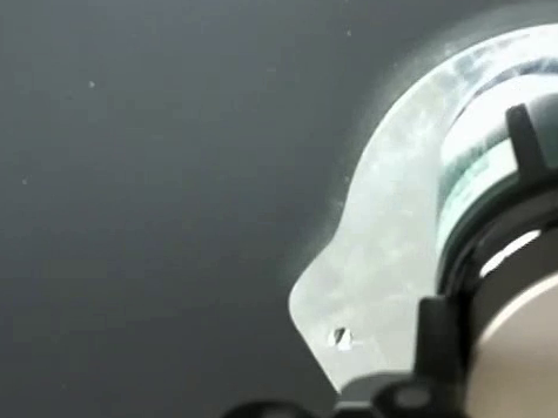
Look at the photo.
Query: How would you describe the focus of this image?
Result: The image is somewhat soft, and the dark parts near the bottom edge are noticeably blurred.
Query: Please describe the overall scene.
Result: A plain dark grey surface with a few small pale specks fills most of the view. On the right is a pale, flat piece with a curved edge and a small hole, partly covered by black and light-coloured parts that extend out of the frame. More dark, blurred parts appear along the bottom edge.
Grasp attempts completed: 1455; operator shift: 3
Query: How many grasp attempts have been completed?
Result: A total of 1455 grasp attempts have been completed.
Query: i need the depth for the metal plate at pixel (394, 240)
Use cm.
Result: Roughly 27.0 centimeters.
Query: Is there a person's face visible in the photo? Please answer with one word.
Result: No
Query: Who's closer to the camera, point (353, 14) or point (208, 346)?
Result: Point (353, 14).
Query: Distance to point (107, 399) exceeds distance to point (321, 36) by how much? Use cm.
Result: Roughly 7.5 centimeters.
